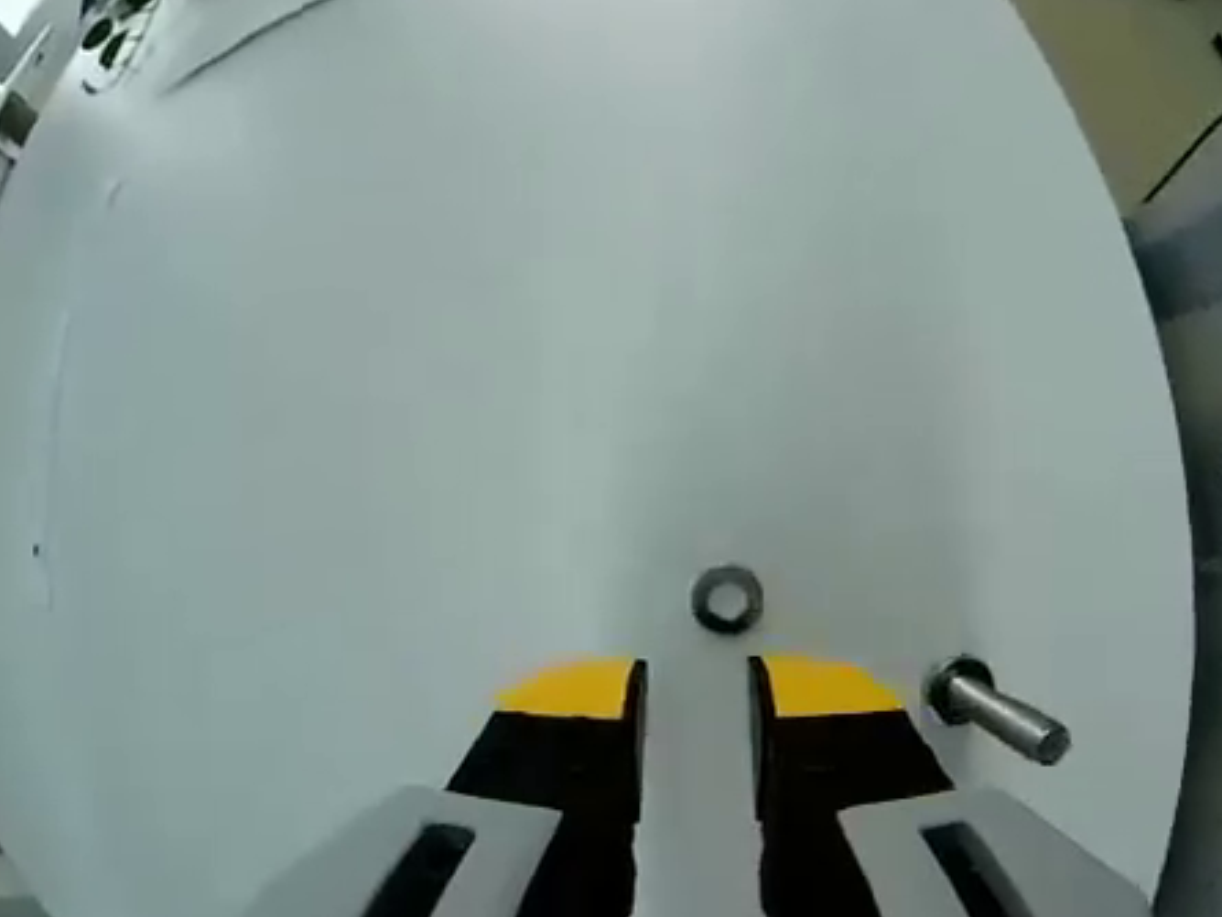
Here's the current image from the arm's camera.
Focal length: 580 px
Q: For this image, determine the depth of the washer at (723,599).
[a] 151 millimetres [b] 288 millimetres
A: a
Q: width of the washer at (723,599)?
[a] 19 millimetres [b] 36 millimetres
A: a
